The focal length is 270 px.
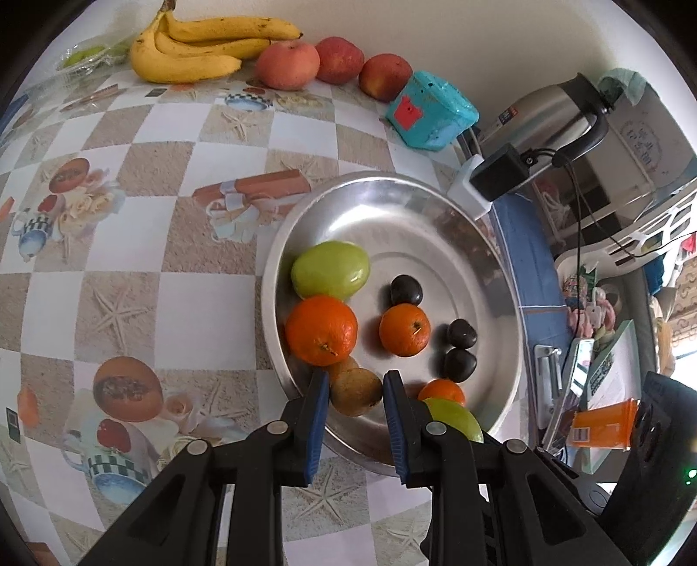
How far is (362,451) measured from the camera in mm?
138

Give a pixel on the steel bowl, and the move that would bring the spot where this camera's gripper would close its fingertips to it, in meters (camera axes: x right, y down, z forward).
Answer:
(392, 192), offset (0.034, -0.133, 0.083)

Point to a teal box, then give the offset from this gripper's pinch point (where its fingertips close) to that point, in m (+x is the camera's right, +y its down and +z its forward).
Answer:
(429, 111), offset (0.087, -0.256, 0.104)

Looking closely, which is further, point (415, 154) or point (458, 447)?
point (415, 154)

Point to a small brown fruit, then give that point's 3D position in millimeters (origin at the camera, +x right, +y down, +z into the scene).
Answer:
(355, 391), at (1, 39, 119)

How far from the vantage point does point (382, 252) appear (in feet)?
0.724

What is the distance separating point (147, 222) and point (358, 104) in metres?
0.288

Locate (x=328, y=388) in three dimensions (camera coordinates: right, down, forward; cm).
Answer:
(-1.1, 3.6, 11.5)

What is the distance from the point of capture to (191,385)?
0.442 feet

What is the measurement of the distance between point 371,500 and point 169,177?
11.45 inches

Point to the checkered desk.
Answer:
[131,244]

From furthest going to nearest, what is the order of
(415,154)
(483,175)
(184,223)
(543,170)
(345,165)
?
(543,170)
(415,154)
(483,175)
(345,165)
(184,223)

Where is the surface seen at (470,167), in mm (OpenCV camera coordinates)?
(152, -180, 288)

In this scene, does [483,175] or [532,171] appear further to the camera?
[532,171]

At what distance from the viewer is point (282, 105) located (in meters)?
0.220

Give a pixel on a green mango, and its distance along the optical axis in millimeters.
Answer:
[330, 270], 156 millimeters

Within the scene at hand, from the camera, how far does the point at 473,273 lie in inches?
9.95

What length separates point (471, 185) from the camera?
10.68 inches

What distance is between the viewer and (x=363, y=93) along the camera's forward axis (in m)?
0.295

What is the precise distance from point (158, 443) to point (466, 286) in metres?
0.289

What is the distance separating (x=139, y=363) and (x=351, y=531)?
0.185m

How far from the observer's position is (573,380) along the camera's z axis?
0.231 m
